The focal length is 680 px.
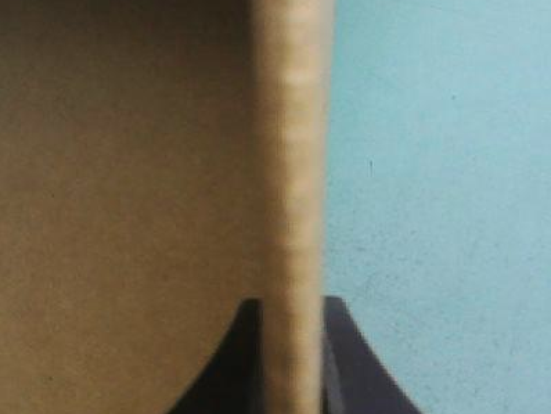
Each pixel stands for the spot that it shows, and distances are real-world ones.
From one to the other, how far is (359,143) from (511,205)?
12.0cm

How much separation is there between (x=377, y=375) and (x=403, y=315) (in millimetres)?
378

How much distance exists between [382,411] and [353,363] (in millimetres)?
13

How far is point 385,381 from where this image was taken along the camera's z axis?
0.305ft

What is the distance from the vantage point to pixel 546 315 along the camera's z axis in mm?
455

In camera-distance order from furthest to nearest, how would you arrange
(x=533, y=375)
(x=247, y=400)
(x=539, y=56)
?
(x=539, y=56) > (x=533, y=375) > (x=247, y=400)

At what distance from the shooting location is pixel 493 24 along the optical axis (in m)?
0.561

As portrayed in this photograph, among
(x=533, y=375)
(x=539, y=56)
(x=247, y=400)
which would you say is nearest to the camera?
(x=247, y=400)

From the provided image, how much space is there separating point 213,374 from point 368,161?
17.05 inches

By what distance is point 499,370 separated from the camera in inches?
17.41

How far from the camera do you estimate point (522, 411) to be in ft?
1.412

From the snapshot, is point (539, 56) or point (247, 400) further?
point (539, 56)

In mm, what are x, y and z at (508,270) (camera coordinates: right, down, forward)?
(159, 43, 470)

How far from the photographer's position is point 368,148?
0.520 m

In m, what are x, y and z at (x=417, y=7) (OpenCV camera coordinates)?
(0.121, -0.171, 0.576)

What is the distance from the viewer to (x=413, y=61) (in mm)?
552

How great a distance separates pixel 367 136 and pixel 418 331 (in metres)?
0.154

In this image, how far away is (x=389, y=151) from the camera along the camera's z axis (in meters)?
0.517

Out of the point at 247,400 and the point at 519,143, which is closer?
the point at 247,400

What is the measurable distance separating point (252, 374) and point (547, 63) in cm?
51.7

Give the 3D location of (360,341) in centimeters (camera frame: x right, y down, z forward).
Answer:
(1.2, 2.0, 10.2)

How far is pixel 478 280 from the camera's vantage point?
46.8cm
